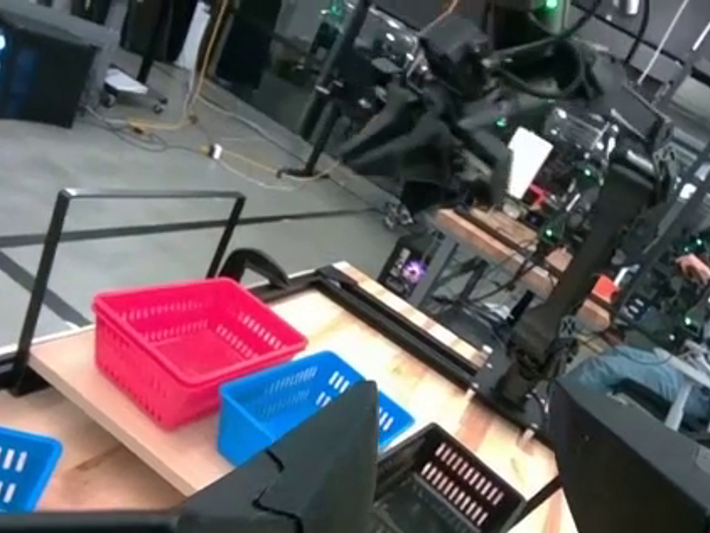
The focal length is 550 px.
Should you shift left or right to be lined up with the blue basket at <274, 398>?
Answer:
Left.
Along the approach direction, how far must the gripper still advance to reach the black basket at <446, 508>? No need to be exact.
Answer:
33 cm.
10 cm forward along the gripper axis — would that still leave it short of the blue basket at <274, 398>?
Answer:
Yep.
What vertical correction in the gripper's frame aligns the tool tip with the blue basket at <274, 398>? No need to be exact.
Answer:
Down: 19 cm.
